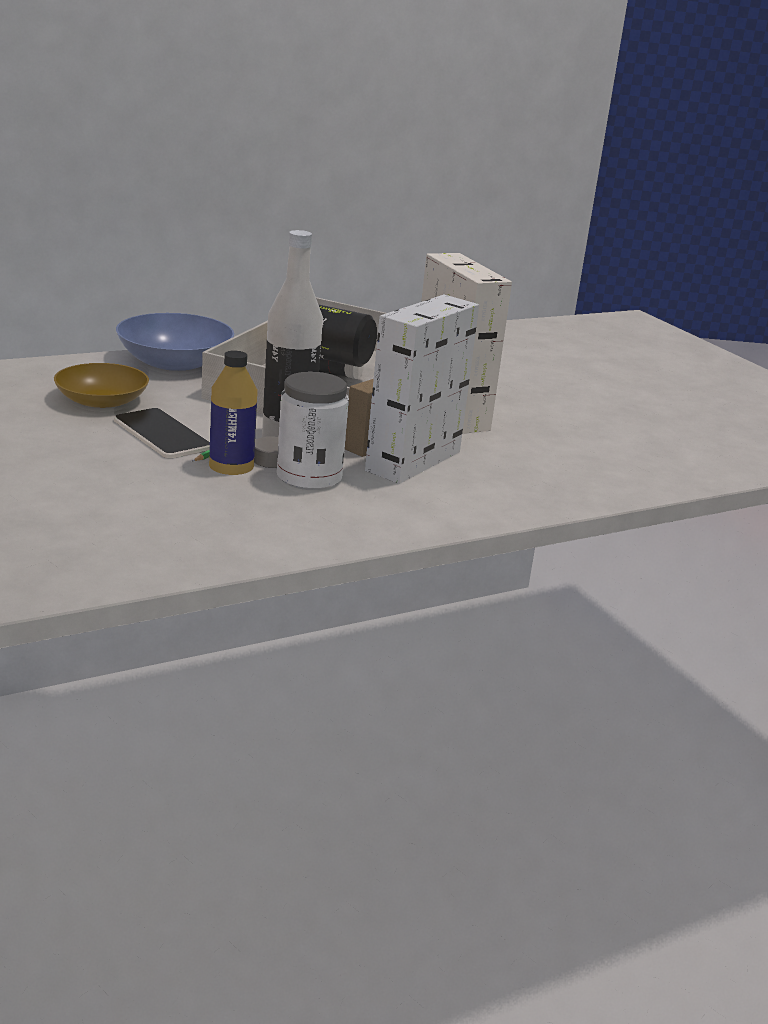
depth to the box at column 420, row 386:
1.6 metres.
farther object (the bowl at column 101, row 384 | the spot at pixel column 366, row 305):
The spot at pixel column 366, row 305.
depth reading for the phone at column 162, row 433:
1.7 metres.
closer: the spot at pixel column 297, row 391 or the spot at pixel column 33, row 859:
The spot at pixel column 297, row 391.
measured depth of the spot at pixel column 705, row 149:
4.9 metres.
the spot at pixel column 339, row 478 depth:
1.6 metres.
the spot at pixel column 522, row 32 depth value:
2.4 metres.
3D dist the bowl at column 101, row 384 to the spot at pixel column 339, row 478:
0.5 metres.
